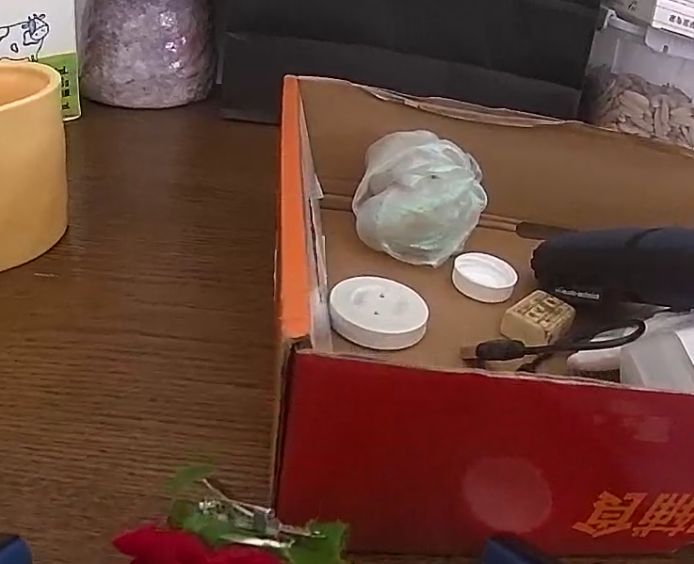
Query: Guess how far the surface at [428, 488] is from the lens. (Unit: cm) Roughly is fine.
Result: 17 centimeters
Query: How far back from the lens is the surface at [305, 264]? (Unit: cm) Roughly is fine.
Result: 18 centimeters
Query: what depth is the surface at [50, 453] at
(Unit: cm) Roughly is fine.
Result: 20 centimeters
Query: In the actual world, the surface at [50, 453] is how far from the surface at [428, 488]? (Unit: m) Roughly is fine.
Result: 0.12 meters
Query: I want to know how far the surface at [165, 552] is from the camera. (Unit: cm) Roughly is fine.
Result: 13 centimeters
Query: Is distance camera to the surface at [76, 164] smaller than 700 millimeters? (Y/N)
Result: Y
